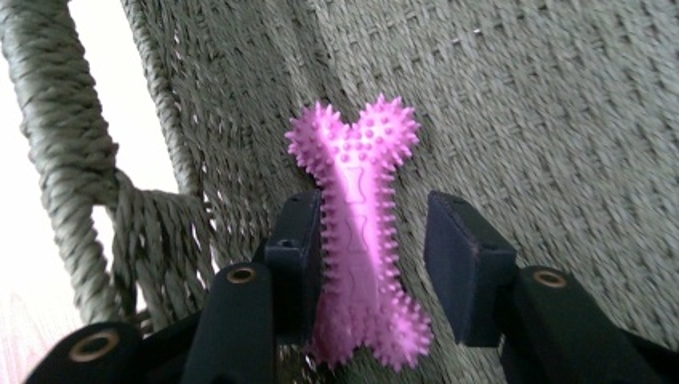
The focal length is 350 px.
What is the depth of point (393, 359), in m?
0.135
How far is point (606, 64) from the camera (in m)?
0.158
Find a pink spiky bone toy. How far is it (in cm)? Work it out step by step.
Pixel: (361, 240)
Endpoints: (351, 124), (380, 362)
Size in pixels = √((380 - 351)² + (362 - 124)²) = 240 px
Real size ≈ 9.7 cm
Depth = focal length · real size / size in pixels = 350 · 9.7 / 240 = 14.1 cm
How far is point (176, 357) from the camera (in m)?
0.061
